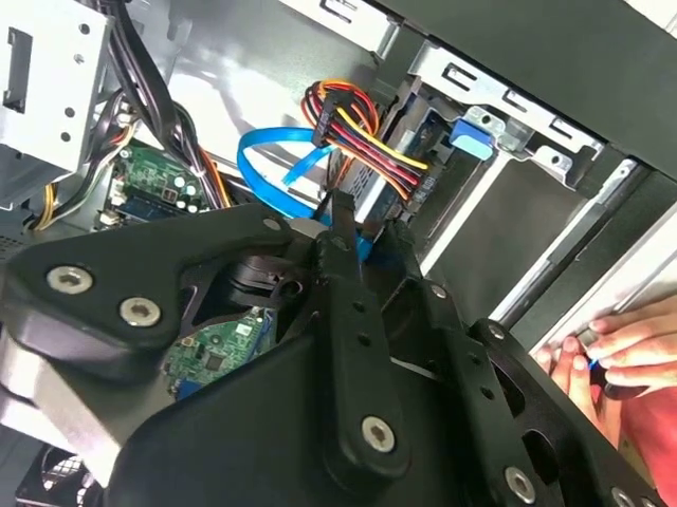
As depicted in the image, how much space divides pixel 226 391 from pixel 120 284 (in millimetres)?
26

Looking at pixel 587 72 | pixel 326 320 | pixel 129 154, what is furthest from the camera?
pixel 129 154

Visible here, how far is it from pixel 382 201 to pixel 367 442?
14.1cm

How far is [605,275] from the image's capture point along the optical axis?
18.4 centimetres

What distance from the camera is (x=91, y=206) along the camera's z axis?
0.340 m

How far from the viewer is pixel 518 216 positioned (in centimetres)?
24.2

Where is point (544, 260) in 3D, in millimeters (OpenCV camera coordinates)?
(93, 4, 187)

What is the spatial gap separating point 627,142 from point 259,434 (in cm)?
16.5

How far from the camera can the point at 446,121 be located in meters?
0.173

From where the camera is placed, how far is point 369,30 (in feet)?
0.450

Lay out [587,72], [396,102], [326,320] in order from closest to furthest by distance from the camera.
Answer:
[326,320] < [587,72] < [396,102]

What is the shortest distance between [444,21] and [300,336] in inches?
4.31

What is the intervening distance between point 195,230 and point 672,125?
0.556 ft

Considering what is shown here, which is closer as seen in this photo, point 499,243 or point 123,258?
point 123,258

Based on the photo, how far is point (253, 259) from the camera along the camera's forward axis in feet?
0.357

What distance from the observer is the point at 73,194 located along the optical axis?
0.326 m

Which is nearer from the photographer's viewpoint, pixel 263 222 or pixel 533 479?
pixel 533 479

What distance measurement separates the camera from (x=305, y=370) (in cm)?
8.0

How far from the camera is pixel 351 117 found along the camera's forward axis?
0.606 feet

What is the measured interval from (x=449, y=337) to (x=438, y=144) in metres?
0.099

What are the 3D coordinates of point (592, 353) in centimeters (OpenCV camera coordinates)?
(25.5, 10.3, 41.3)

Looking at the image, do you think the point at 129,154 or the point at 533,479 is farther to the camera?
the point at 129,154

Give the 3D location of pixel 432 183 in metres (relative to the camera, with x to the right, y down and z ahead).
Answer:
(0.039, -0.028, 0.172)
